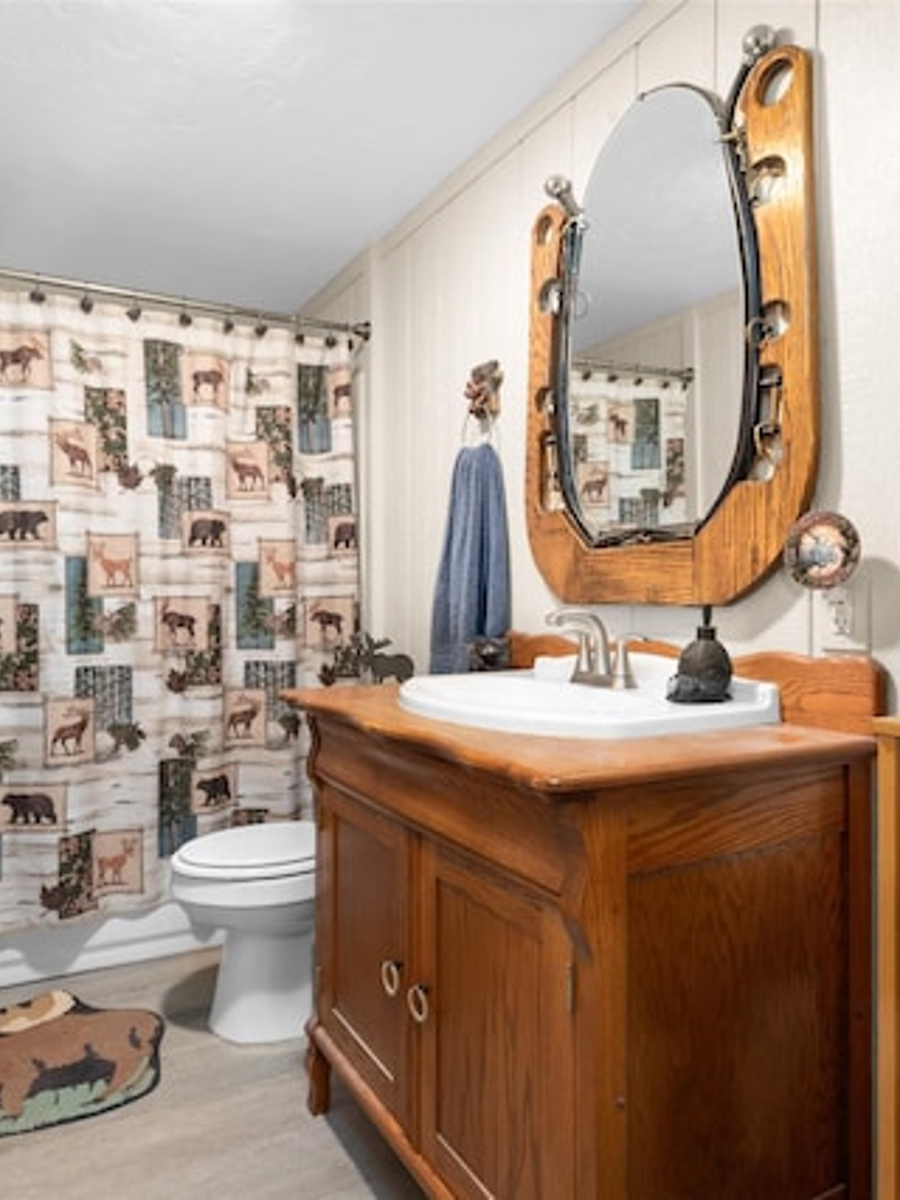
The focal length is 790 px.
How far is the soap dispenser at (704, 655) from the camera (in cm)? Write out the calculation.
Edges: (710, 606), (693, 705)
Physical size ≈ 16.9 cm
Size in pixels = sqrt((710 - 693)^2 + (705 - 606)^2) = 100 px
Distance from the camera = focal length * physical size / size in pixels = 790 * 16.9 / 100 = 133.5 cm
